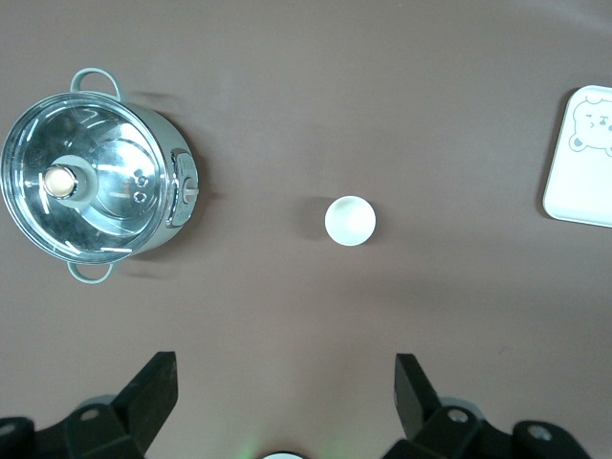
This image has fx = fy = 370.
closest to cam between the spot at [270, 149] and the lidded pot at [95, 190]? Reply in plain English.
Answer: Looking at the spot at [270, 149] and the lidded pot at [95, 190], what sits nearer the lens is the lidded pot at [95, 190].
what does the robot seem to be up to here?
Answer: it looks like the gripper is hovering over the table, maybe about to handle one of the items, though the exact task isn't clear.
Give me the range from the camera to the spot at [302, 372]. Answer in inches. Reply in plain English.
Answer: The spot at [302, 372] is at a depth of 27.6 in.
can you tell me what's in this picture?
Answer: a pale pot with a clear lid, a small round white object and a white rectangular item with a bear drawing sit on a plain greyish-brown surface, with dark gripper fingers at the bottom edge.
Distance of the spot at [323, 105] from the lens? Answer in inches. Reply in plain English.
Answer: The camera's distance to the spot at [323, 105] comes out to 24.6 in.
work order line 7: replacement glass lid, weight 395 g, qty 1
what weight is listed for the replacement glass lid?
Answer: 395 g
